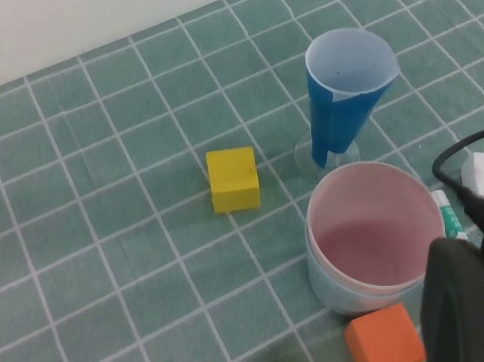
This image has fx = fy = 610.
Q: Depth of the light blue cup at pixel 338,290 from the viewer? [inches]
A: Around 14.2 in.
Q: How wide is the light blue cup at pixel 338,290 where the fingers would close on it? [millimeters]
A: roughly 80 mm
